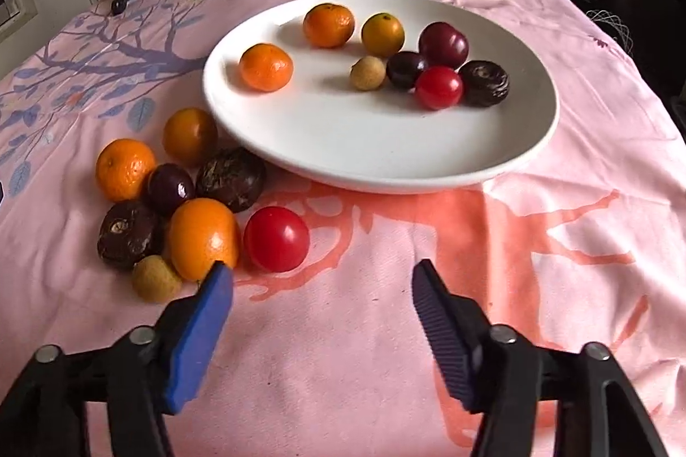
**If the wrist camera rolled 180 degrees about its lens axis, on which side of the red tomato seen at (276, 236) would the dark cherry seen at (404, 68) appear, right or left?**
left

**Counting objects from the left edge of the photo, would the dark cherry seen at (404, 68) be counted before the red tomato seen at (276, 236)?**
no

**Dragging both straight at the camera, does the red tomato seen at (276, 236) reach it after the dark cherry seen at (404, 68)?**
no

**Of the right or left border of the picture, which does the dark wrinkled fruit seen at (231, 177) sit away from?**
right

